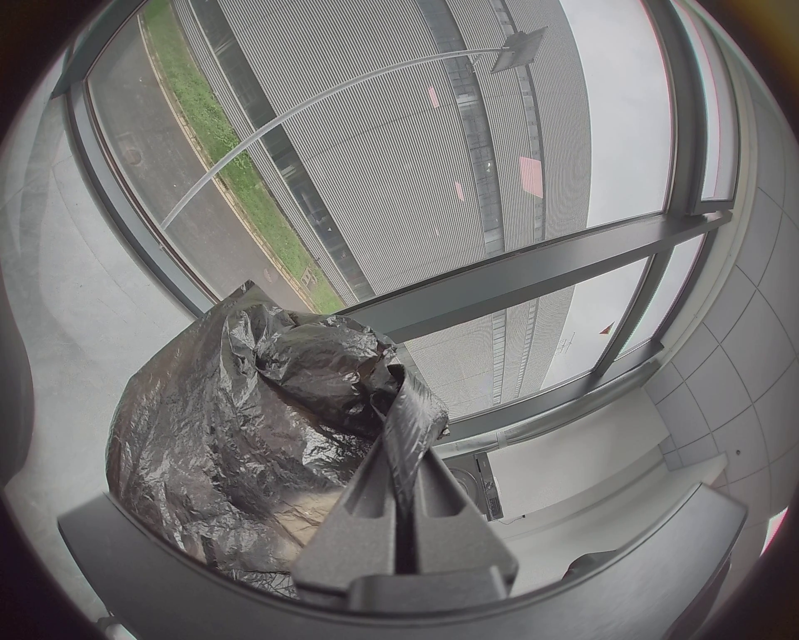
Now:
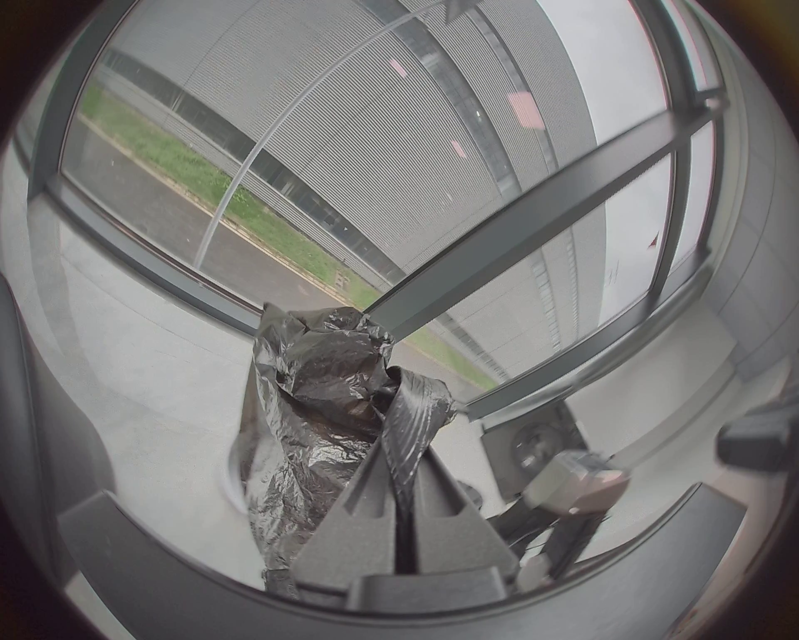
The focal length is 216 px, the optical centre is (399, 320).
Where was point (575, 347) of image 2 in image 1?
[514, 403]
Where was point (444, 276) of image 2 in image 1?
[406, 306]
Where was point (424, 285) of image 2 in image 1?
[385, 307]
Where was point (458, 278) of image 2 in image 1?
[418, 311]
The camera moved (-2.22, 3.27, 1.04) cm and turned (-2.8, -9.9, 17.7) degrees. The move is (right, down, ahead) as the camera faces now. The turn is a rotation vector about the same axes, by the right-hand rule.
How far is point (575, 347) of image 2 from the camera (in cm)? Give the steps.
Same point in image 1: (514, 403)
Lens distortion: too large to triangulate
Depth ~ 131.8 cm
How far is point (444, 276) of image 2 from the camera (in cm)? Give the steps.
Same point in image 1: (406, 306)
Lens distortion: small
Corrected for the turn = (406, 306) rotated by (2.8, 9.9, -17.7) degrees = (437, 288)
Disparity in y = 288 - 276 = 12 px
Pixels from centre = 288 - 320 = -32 px
Depth = (focal length * move down - pixels from centre * move ahead) / disparity = (216 * 3.27 - (-32) * 1.04) / 12 = (706.32 - (-33.28)) / 12 = 739.6 / 12 = 61.6 cm
